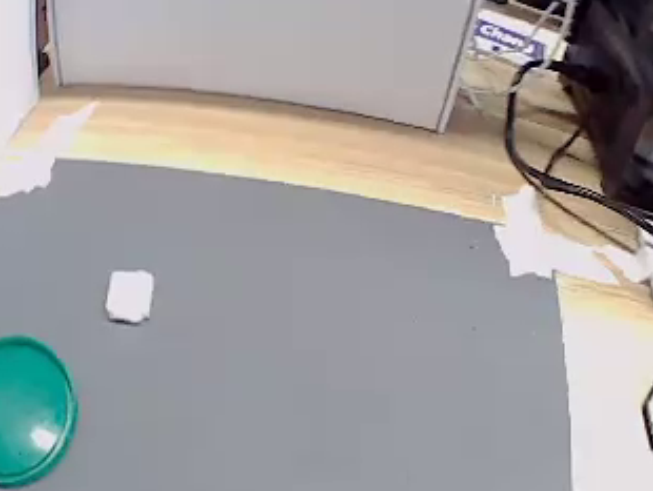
Q: Check the photo: how much farther is the surface at (348, 266) than the surface at (420, 416)? Round it. Reply in plain English.
A: 6 cm, approximately.
Q: 70 cm: is the surface at (491, 399) farther than that from the camera? (Y/N)
A: N.
Q: What's the straight distance from the surface at (491, 399) over to the surface at (310, 41)? Round it. Reply in plain English.
A: I get 28 cm.
Q: Camera distance of the surface at (325, 359)? Round it. Reply in plain English.
A: Close to 31 cm.
Q: Guess how far the surface at (302, 32) is from the lens. Round it. Reply in plain English.
A: It's roughly 41 cm from the lens.
Q: depth from camera for the surface at (439, 13)
Round it. Reply in plain English.
A: Estimated at 38 cm.
